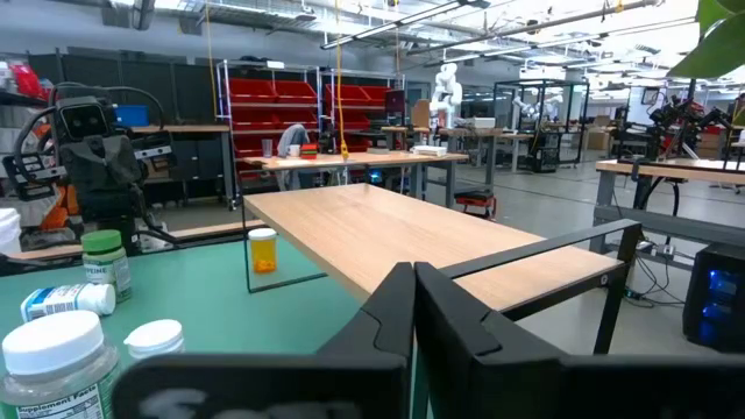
Vertical direction from the gripper's centerline to the white cap at pixel (50, 342) in wrist view	down
the white cap at pixel (50, 342) left/right of gripper	left
the white cap at pixel (50, 342) forward separation from the jaw tips along the tool axis (cm)	9.6
